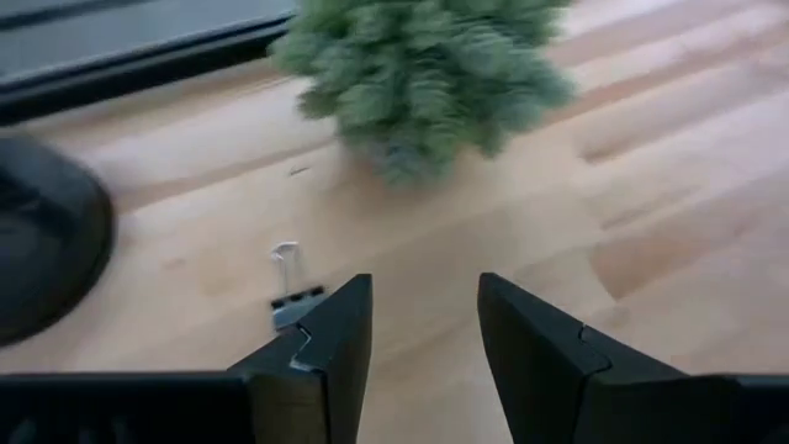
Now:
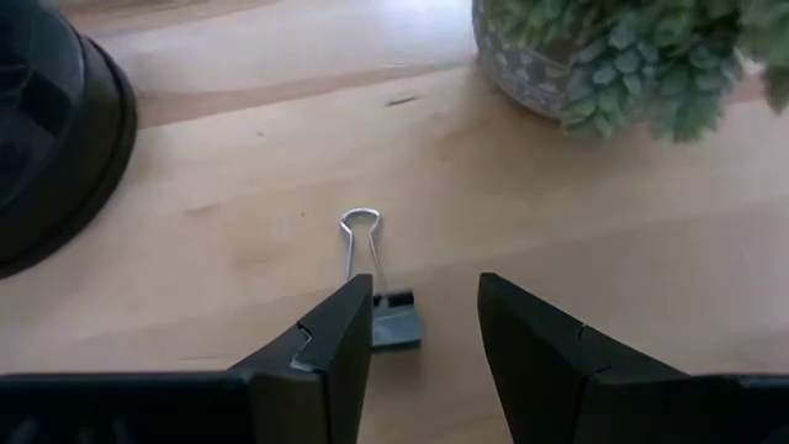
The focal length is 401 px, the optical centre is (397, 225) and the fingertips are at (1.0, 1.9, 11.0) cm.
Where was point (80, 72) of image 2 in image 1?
[76, 187]
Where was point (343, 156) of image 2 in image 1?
[266, 212]
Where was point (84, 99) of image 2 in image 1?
[78, 206]
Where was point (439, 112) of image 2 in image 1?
[323, 175]
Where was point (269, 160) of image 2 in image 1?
[216, 222]
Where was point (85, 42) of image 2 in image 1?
[71, 165]
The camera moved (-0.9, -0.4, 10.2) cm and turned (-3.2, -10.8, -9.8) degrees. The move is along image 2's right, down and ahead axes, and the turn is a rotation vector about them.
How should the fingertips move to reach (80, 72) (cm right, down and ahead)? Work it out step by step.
Match in image 1: (76, 187)
Lens distortion: small
Corrected for the turn = (76, 187) rotated by (3.2, 10.8, 9.8) degrees = (194, 128)
Disparity in x = 194 − 80 = 114 px
Pixels from centre = 194 − 397 = -203 px
Depth = (focal length × move right − pixels from centre × move ahead) / disparity = (401 × (-0.9) − (-203) × 10.2) / 114 = (-360.9 − (-2070.6)) / 114 = 1709.7 / 114 = 15.0 cm
Right of the camera ≈ -12.0 cm
Down from the camera ≈ -5.8 cm
From the fingertips = (right, down, depth) − fingertips = (-12.0, -5.8, 15.0) − (1.0, 1.9, 11.0) = (-13.0, -7.7, 4.0) cm
Between the fingers? no
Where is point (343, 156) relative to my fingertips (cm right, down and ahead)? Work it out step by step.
Match in image 1: (266, 212)
Lens distortion: small, but the parallax is too slight for a reliable depth
Estimated depth ≈ 16.7 cm
Right of the camera = (x − centre x) × depth / focal length = (343 − 397) × 16.7 / 401 = -2.2 cm
Down from the camera = (y − centre y) × depth / focal length = (156 − 225) × 16.7 / 401 = -2.9 cm
From the fingertips = (right, down, depth) − fingertips = (-2.2, -2.9, 16.7) − (1.0, 1.9, 11.0) = (-3.2, -4.8, 5.7) cm
Between the fingers? no
